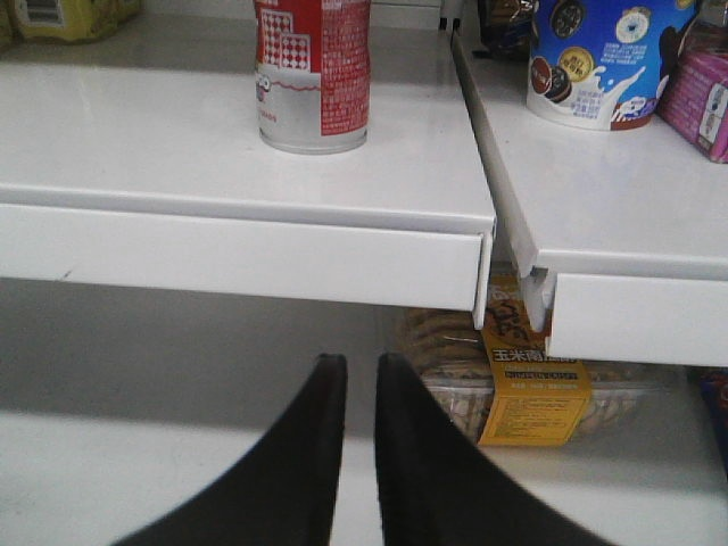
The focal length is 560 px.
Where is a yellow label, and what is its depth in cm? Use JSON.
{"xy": [542, 391], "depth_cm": 42.6}
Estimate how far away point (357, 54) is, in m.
0.244
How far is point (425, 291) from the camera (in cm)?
21.4
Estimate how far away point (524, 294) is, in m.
0.224
